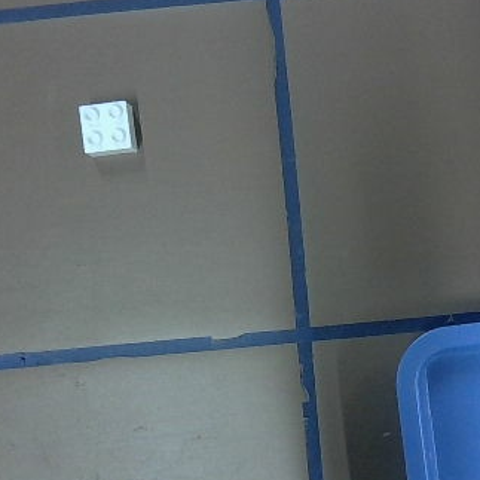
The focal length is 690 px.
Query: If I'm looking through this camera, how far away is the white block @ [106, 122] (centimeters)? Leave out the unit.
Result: 45.8
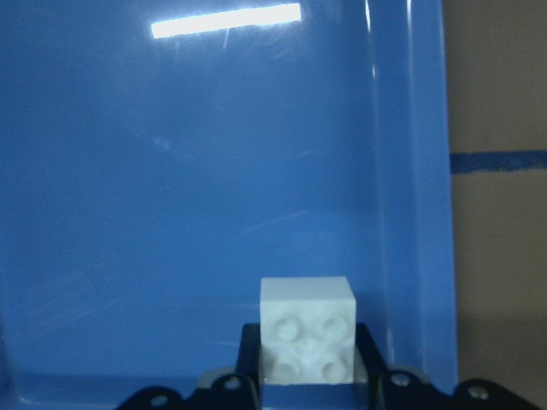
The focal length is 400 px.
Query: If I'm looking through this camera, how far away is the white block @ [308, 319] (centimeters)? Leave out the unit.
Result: 13.1
